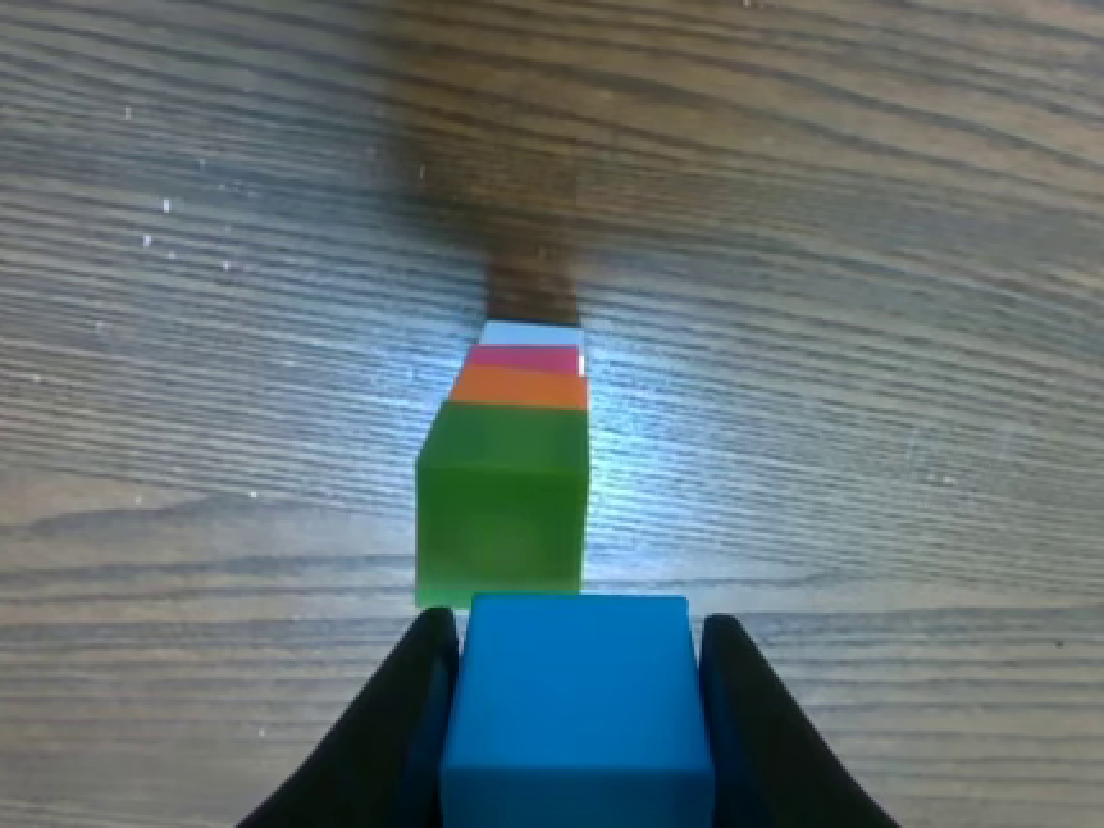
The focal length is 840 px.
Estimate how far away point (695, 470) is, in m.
0.235
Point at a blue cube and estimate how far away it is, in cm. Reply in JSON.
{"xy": [580, 762], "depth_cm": 7.2}
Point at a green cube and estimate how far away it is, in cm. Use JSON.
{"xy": [505, 455], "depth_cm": 13.2}
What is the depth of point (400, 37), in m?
0.199
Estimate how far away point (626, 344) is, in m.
0.224
